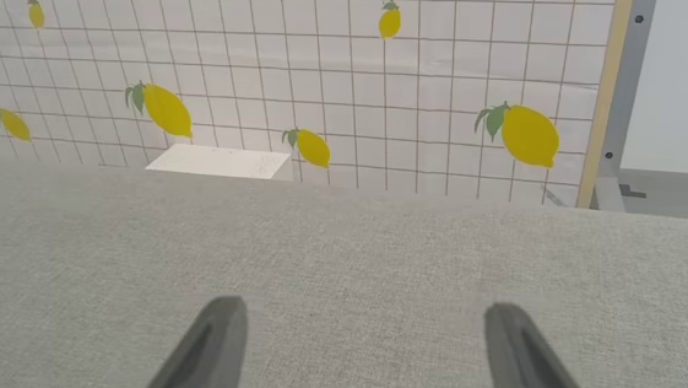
Check if the surface at (55, 59) is closer to camera than the surface at (369, 77). no
How far is the surface at (676, 89) from where the picture was taken? Round it. Say it as you would aloud. ninety-three centimetres
distance from camera to the surface at (361, 122)? Round it. Say it as you would aloud. ninety-one centimetres
What is the depth value of the surface at (305, 337)? Round it. Say it as you would aloud. twenty-eight centimetres
Please tell me the depth of the surface at (578, 112) as seen from the camera. Round it. Say it as you would aloud. eighty-one centimetres
I'd like the distance from the camera to the surface at (673, 159). Round it. Say it as you would aloud. ninety-seven centimetres
Could you work out the distance between the surface at (369, 77) and the surface at (676, 89)? Round it. Say it as you would aloud. forty-six centimetres
